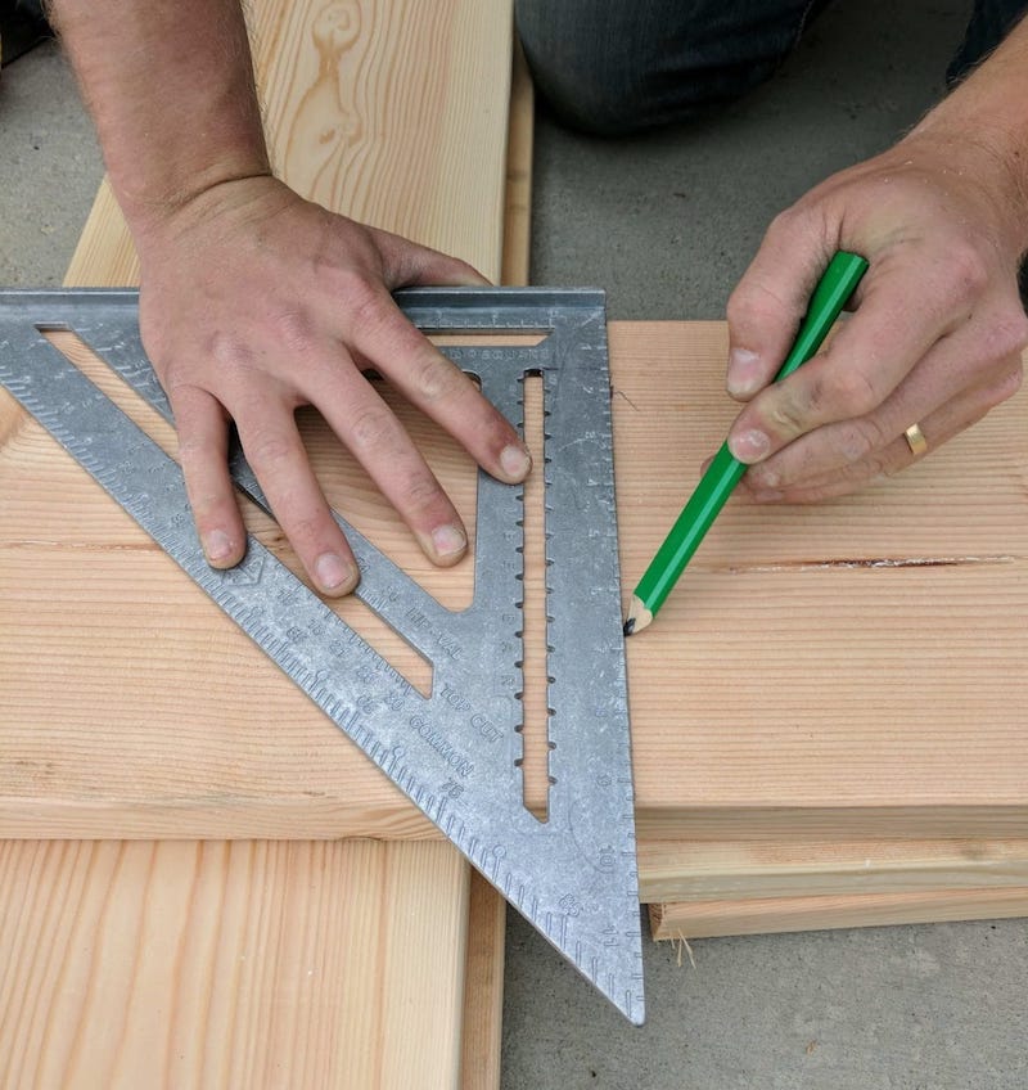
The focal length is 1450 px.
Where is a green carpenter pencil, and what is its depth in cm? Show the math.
Position in the image: (725, 459)
Endpoints: (625, 633), (856, 255)
Size in the image = sqrt((856 - 625)**2 + (633 - 255)**2) = 443 px
Actual size ~ 17.0 cm
Distance = focal length * actual size / size in the image = 1450 * 17.0 / 443 = 55.6 cm
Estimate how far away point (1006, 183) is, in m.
0.587
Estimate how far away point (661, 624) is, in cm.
57.0
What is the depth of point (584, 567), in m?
0.578
